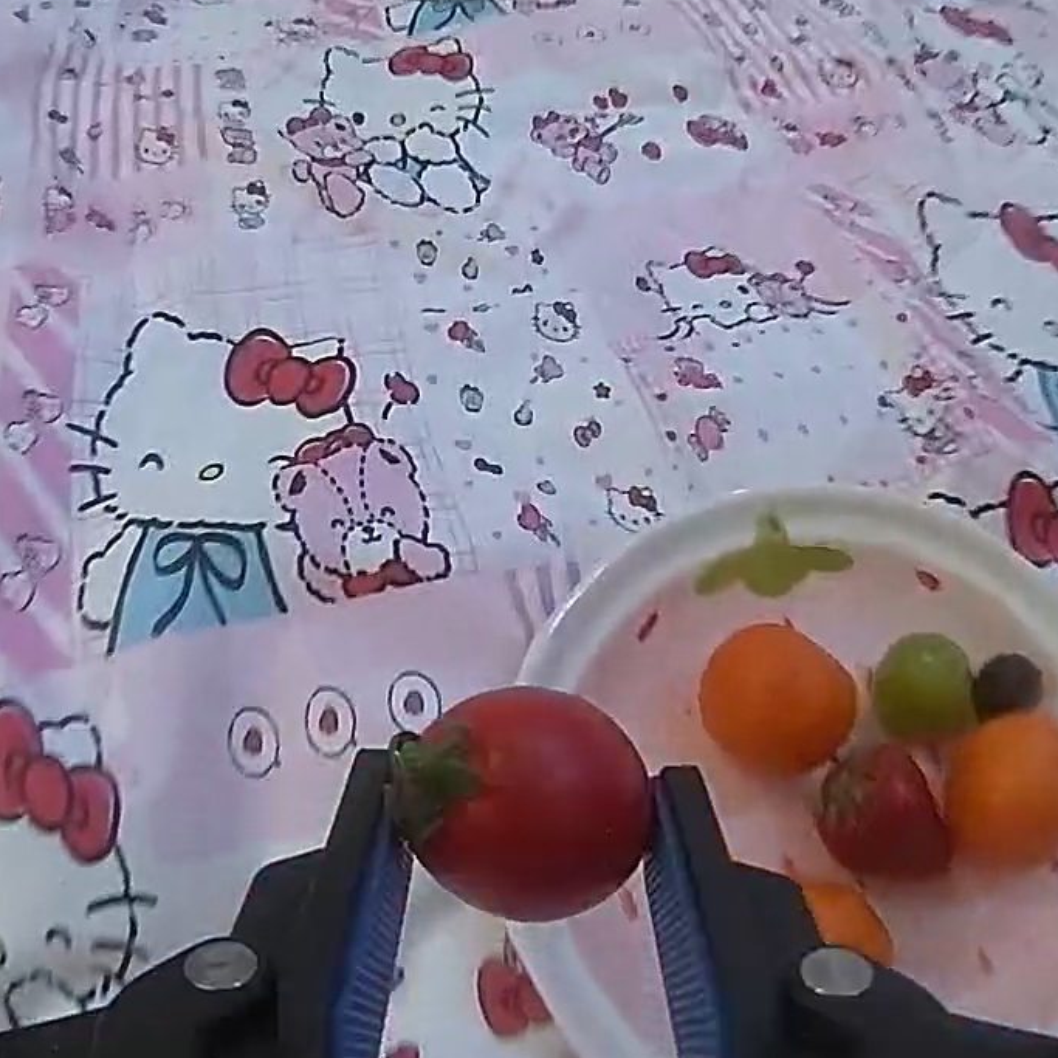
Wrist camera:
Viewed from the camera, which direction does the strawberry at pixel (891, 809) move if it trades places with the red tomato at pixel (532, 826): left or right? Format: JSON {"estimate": "left"}
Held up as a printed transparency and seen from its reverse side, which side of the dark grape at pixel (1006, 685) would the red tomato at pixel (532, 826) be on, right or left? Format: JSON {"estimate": "right"}
